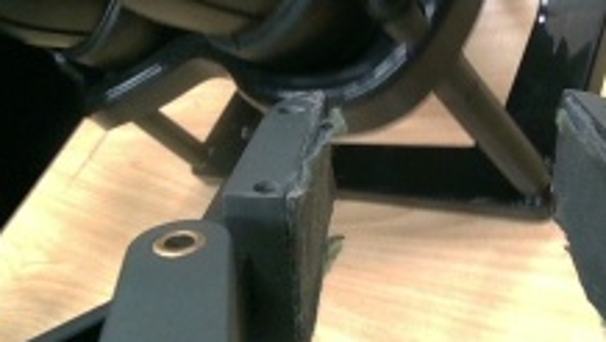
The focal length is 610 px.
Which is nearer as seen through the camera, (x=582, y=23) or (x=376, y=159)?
(x=582, y=23)

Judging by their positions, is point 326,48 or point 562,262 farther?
point 562,262

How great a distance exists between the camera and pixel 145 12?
185 mm

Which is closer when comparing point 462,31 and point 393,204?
point 462,31

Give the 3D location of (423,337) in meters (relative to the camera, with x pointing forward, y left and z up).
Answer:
(0.249, -0.050, -0.067)

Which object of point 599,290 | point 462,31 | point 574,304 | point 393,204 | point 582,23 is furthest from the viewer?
point 393,204

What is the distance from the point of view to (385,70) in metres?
0.186

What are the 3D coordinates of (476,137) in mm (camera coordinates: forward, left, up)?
(212, -63, 12)

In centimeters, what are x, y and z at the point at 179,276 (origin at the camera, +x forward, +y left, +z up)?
(6.8, 1.3, -1.1)

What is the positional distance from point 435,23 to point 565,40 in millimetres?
123

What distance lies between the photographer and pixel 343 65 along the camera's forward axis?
197 mm

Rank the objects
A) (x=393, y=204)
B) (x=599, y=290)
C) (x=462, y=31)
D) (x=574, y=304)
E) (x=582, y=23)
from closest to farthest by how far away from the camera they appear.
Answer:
(x=599, y=290) → (x=462, y=31) → (x=574, y=304) → (x=582, y=23) → (x=393, y=204)

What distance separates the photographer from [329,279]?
0.302 m

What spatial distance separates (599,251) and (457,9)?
0.358ft

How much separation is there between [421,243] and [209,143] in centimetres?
19.5

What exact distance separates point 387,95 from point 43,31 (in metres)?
0.176

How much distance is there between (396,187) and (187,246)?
0.222m

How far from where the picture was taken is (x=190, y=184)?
0.443 meters

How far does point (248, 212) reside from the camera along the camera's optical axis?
7.5cm

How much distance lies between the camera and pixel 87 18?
11.21 inches

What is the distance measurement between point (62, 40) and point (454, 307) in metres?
0.213

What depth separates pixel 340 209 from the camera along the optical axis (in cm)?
32.4

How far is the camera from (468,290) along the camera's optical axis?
0.246m
